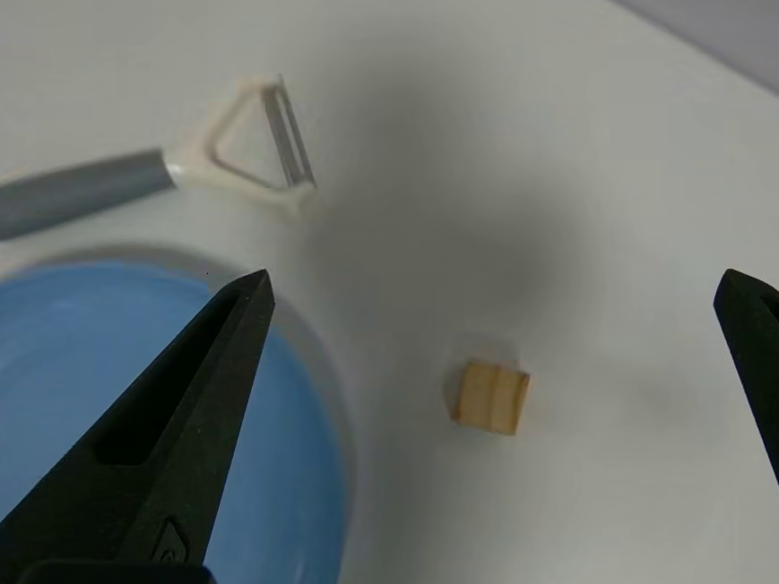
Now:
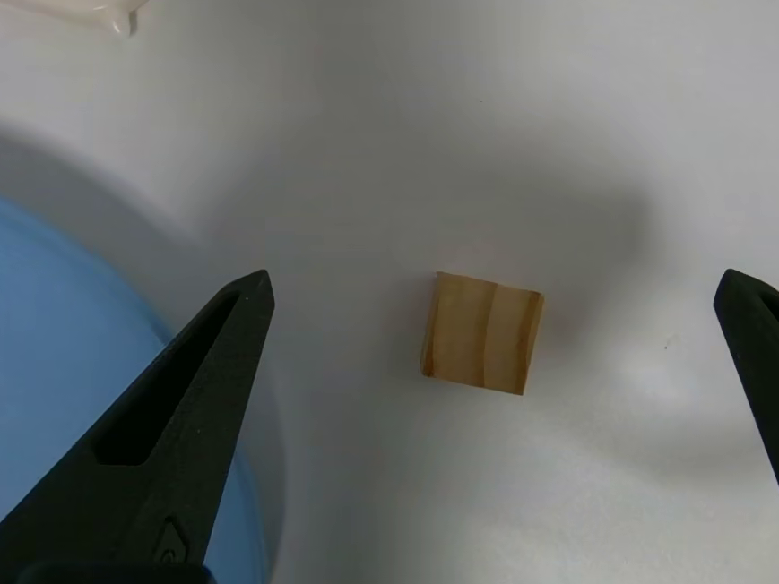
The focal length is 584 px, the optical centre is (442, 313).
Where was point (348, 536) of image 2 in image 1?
[394, 536]
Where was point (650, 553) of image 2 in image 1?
[603, 573]
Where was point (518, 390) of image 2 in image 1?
[512, 432]
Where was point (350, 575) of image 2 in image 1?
[392, 564]
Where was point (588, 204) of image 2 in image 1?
[564, 329]
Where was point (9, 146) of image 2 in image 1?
[225, 271]
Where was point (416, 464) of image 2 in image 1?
[444, 489]
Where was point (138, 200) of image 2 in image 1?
[292, 306]
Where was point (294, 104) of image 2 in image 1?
[390, 259]
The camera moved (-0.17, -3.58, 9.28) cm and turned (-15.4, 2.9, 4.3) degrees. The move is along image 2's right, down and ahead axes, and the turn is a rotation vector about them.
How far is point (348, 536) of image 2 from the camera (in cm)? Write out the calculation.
Match in image 1: (394, 536)
Lens distortion: small
Corrected for the turn = (394, 536) rotated by (15.4, -2.9, -4.3) degrees = (378, 374)
Disparity in y = 374 − 536 = -162 px
Pixels from centre = 374 − 313 = 61 px
Depth = (focal length × move down − pixels from centre × move ahead) / disparity = (584 × (-3.58) − 61 × 9.28) / (-162) = (-2090.72 − 566.08) / (-162) = -2656.8 / (-162) = 16.4 cm
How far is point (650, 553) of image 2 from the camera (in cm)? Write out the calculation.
Match in image 1: (603, 573)
Lens distortion: small
Corrected for the turn = (603, 573) rotated by (15.4, -2.9, -4.3) degrees = (573, 389)
Disparity in y = 389 − 553 = -164 px
Pixels from centre = 389 − 313 = 76 px
Depth = (focal length × move down − pixels from centre × move ahead) / disparity = (584 × (-3.58) − 76 × 9.28) / (-164) = (-2090.72 − 705.28) / (-164) = -2796 / (-164) = 17.0 cm
